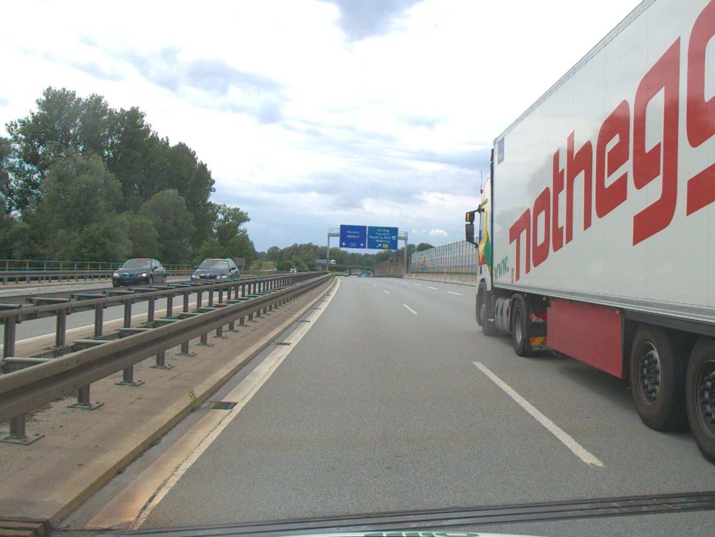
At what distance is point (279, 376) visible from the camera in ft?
34.3

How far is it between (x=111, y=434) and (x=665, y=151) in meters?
5.43

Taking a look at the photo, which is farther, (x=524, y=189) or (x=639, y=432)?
(x=524, y=189)

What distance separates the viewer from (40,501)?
454 cm

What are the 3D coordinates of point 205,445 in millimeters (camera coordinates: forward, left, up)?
(6413, 1334, -1487)

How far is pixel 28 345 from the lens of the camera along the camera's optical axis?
11.1 metres

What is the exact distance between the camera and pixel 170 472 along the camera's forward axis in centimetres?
556

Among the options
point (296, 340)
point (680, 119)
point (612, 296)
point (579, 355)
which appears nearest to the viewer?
point (680, 119)

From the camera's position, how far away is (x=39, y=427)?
6232 millimetres

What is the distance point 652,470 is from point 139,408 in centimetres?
488

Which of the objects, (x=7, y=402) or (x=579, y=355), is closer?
(x=7, y=402)

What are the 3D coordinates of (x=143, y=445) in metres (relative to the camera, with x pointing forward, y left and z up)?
(6.09, 1.78, -1.40)

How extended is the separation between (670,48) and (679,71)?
0.35m

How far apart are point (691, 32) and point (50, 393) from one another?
573cm

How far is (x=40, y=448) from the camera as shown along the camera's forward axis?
5.70 metres

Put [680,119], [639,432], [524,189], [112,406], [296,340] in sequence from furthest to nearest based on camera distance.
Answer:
[296,340], [524,189], [112,406], [639,432], [680,119]

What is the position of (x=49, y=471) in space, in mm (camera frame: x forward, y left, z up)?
(5114, 2145, -1347)

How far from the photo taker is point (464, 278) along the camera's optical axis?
67.0m

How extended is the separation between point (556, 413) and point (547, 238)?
3438mm

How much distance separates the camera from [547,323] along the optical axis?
35.7 ft

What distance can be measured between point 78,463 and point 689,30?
19.2ft

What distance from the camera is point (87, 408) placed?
6985 millimetres

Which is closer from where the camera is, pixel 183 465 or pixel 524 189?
pixel 183 465
